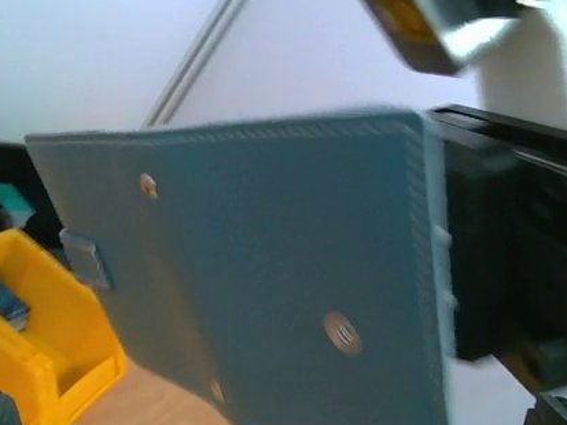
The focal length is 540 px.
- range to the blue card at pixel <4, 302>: 51cm
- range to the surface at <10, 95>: 70cm
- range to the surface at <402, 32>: 16cm
